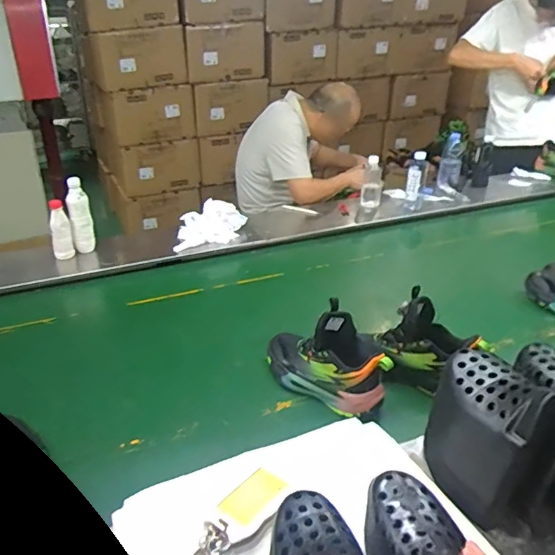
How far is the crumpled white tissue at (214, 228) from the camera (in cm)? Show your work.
Edge pixels: (177, 231), (247, 218)
True span ≈ 20.9 cm
Apparent span = sqrt((247 - 177)^2 + (231 - 218)^2) = 71 px
Focal length ≈ 490 px
Distance = focal length * true span / apparent span = 490 * 20.9 / 71 = 144.2 cm
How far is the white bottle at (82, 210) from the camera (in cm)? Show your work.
Edge pixels: (71, 176), (88, 253)
True span ≈ 21.9 cm
Apparent span = sqrt((88 - 71)^2 + (253 - 176)^2) = 79 px
Distance = focal length * true span / apparent span = 490 * 21.9 / 79 = 135.8 cm
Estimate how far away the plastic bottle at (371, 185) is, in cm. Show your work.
Edge pixels: (378, 155), (367, 210)
True span ≈ 18.4 cm
Apparent span = sqrt((378 - 367)^2 + (210 - 155)^2) = 56 px
Distance = focal length * true span / apparent span = 490 * 18.4 / 56 = 161.0 cm
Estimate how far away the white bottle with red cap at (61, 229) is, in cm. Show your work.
Edge pixels: (54, 199), (65, 260)
True span ≈ 17.1 cm
Apparent span = sqrt((65 - 54)^2 + (260 - 199)^2) = 62 px
Distance = focal length * true span / apparent span = 490 * 17.1 / 62 = 135.1 cm
